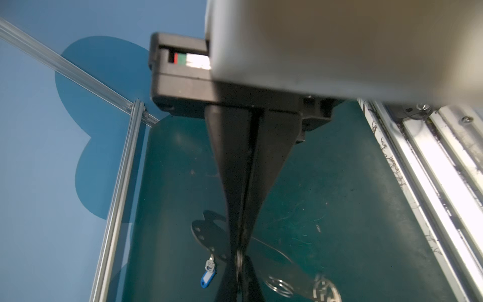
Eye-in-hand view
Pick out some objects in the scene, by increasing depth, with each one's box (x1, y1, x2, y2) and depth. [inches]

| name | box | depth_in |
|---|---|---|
| silver metal ring | [265, 276, 294, 298] | 11.2 |
| blue key tag | [200, 254, 216, 288] | 14.2 |

